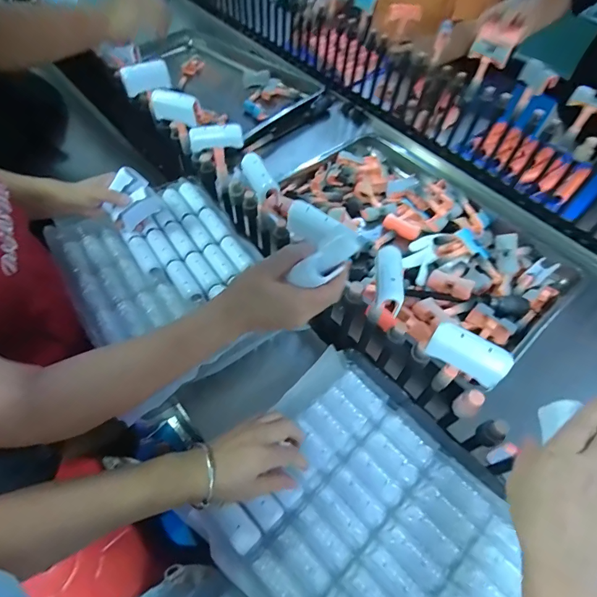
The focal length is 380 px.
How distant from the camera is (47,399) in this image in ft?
1.122

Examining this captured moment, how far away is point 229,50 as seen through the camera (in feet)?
4.203

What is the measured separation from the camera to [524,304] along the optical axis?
68.5 centimetres

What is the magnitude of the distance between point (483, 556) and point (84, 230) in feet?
2.366

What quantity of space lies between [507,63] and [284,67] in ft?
2.353

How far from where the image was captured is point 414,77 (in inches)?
36.58

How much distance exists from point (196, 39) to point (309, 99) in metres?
0.539

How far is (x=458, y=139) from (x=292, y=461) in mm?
863

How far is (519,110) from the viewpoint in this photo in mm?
786

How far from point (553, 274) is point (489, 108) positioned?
391 millimetres

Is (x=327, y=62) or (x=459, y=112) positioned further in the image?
(x=327, y=62)

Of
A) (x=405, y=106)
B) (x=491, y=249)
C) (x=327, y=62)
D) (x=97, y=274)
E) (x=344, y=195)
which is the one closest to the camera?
(x=97, y=274)

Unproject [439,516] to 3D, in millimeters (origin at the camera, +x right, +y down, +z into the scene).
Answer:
(165, 254, 443)

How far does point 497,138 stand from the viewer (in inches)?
33.90

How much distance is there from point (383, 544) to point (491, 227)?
26.47 inches

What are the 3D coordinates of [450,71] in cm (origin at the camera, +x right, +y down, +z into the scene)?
(34.1, -51.1, 85.4)

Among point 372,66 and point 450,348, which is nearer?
point 450,348

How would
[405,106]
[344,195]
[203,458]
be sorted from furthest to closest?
[405,106] → [344,195] → [203,458]

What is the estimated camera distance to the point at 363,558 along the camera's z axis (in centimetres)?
41.7

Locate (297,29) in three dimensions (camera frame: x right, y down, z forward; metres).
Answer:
(-0.003, -0.793, 1.119)

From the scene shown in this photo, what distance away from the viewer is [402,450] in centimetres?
48.8

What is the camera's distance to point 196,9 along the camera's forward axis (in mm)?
1352

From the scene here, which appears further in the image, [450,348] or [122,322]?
[122,322]
